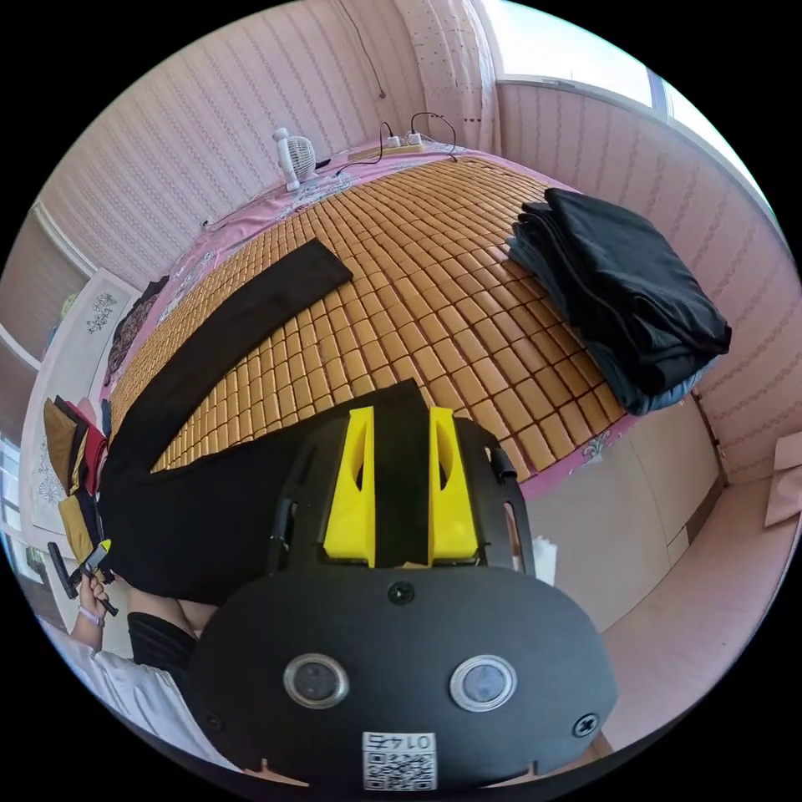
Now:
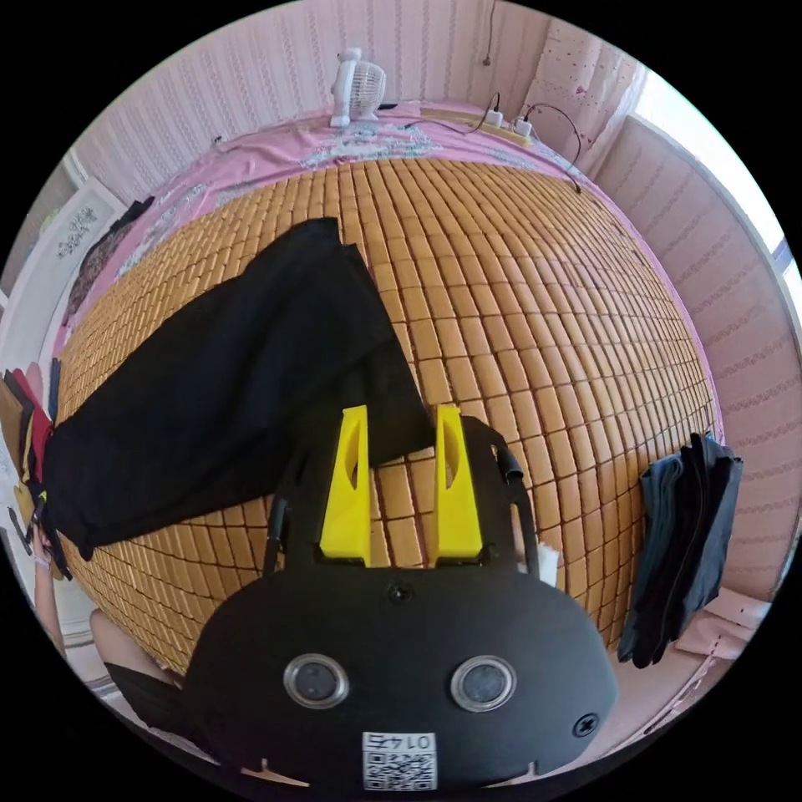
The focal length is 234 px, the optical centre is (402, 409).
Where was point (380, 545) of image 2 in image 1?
[326, 337]
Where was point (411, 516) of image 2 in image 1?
[342, 318]
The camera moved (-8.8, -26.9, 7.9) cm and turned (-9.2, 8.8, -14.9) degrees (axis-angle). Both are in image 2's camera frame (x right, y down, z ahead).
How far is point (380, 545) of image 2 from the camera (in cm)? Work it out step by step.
Same point in image 1: (326, 337)
Lens distortion: too large to triangulate
Depth by eye ≈ 16.8 cm
